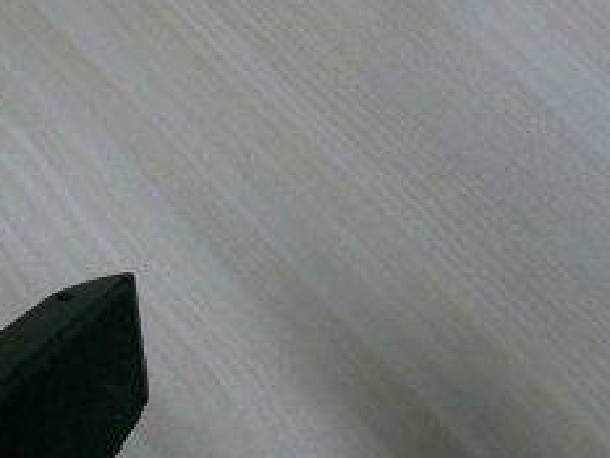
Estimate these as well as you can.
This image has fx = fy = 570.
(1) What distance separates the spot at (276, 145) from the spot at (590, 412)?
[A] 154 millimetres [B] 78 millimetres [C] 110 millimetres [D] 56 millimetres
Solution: C
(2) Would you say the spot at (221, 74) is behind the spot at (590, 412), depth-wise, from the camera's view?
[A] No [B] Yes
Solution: B
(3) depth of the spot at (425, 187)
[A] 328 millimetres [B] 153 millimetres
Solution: B
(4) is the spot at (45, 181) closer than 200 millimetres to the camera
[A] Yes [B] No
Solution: A
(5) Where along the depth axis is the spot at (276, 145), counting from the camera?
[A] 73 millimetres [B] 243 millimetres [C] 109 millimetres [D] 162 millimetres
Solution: D
